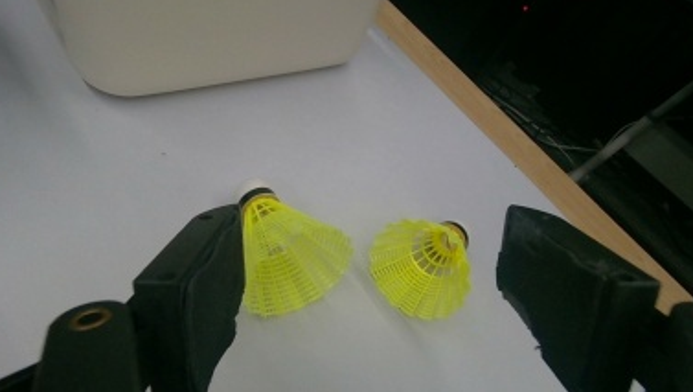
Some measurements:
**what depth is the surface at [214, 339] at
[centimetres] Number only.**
7.6

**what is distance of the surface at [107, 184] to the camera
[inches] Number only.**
9.1

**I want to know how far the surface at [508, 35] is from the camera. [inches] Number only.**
54.5

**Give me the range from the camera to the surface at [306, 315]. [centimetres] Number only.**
23.1

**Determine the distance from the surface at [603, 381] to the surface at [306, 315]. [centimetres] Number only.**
17.8

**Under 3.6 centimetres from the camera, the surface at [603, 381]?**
No

